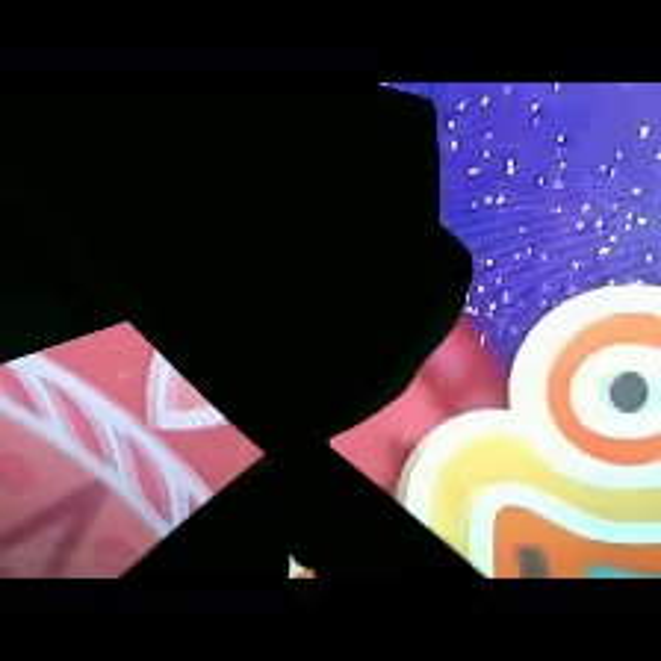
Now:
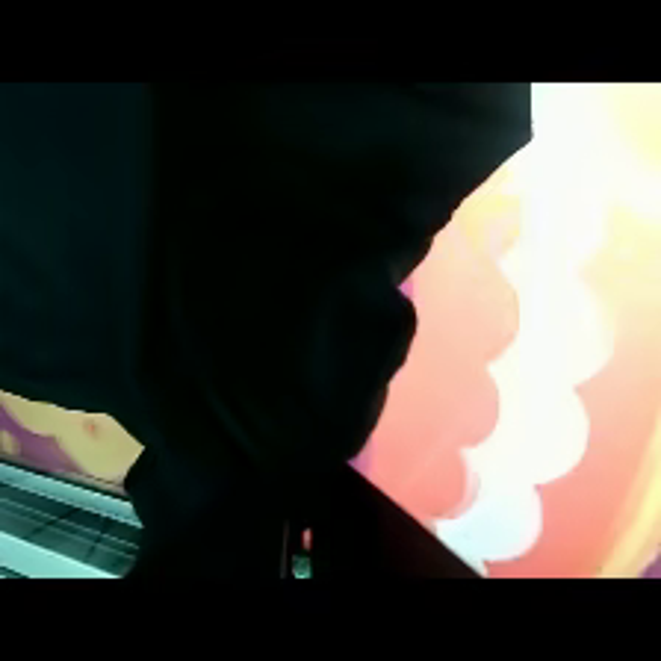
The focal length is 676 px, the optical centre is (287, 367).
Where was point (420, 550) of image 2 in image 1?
on the gripper
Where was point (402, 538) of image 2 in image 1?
on the gripper
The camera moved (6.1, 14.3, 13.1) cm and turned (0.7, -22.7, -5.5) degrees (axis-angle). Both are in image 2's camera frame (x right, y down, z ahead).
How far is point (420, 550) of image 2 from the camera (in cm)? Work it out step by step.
Match in image 1: it moves with the camera, so can't triangulate
Depth by eye ≈ 10.8 cm
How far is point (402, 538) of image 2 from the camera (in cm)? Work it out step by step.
Match in image 1: it moves with the camera, so can't triangulate
Depth by eye ≈ 11.2 cm
